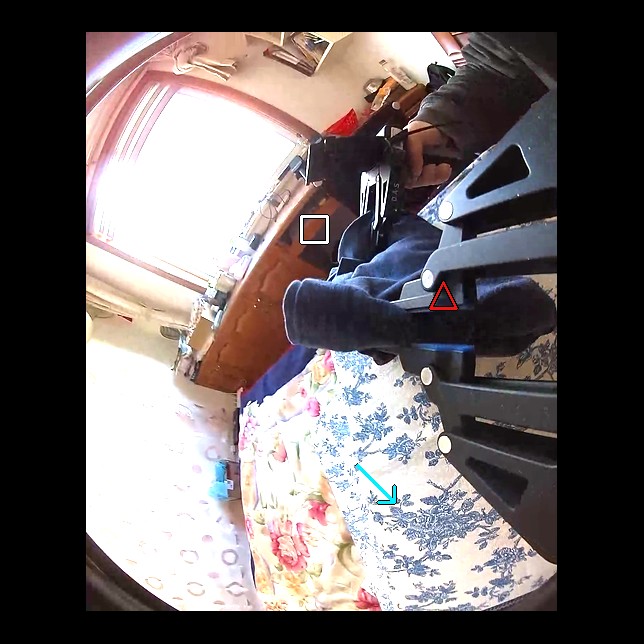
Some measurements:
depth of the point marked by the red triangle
Approximately 3.0 inches.
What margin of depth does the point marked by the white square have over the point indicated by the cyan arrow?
The point marked by the white square is 38.4 inches farther back.
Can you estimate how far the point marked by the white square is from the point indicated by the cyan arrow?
48.3 inches or so.
